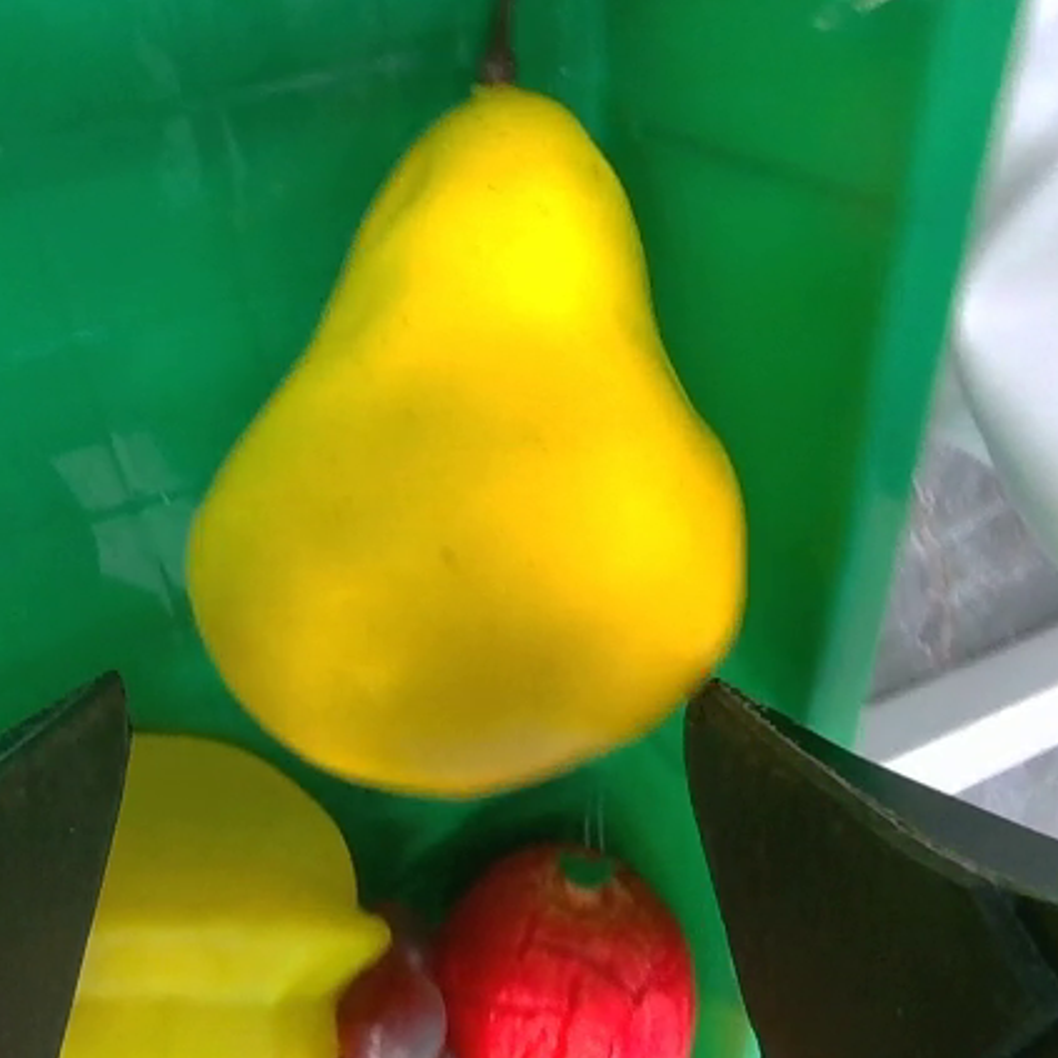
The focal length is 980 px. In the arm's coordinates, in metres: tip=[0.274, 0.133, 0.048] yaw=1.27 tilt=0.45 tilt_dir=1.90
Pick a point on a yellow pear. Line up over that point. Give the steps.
Yellow pear: at (466, 544)
Where the gripper would land: (328, 576)
Error right in the picture ≈ 0.001 m
Error up in the picture ≈ 0.041 m
Picture right, in the arm's axes = (cos(yaw), sin(yaw)) = (cos(1.27), sin(1.27)) = (0.296, 0.955)
Picture up, in the arm's axes = (-sin(yaw), cos(yaw)) = (-0.955, 0.296)
Move = error right * picture right + error up * picture up = 0.001 * (0.296, 0.955) + 0.041 * (-0.955, 0.296) = (-0.039, 0.013) m
Target = tip + move = (0.274, 0.133) + (-0.039, 0.013) = (0.235, 0.146) m
Distance to move = sqrt((-0.039)^2 + 0.013^2) = 0.041 m
Already lined up (within 0.02 m)? 0.041 >= 0.02, so no
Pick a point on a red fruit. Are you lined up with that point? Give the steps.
Red fruit: at (561, 956)
Where the gripper would land: (328, 576)
Error right in the picture ≈ 0.033 m
Error up in the picture ≈ -0.080 m
Picture right, in the arm's axes = (cos(yaw), sin(yaw)) = (cos(1.27), sin(1.27)) = (0.296, 0.955)
Picture up, in the arm's axes = (-sin(yaw), cos(yaw)) = (-0.955, 0.296)
Move = error right * picture right + error up * picture up = 0.033 * (0.296, 0.955) + (-0.080) * (-0.955, 0.296) = (0.086, 0.008) m
Target = tip + move = (0.274, 0.133) + (0.086, 0.008) = (0.360, 0.141) m
Distance to move = sqrt(0.086^2 + 0.008^2) = 0.086 m
Lined up (within 0.02 m)? 0.086 >= 0.02, so no
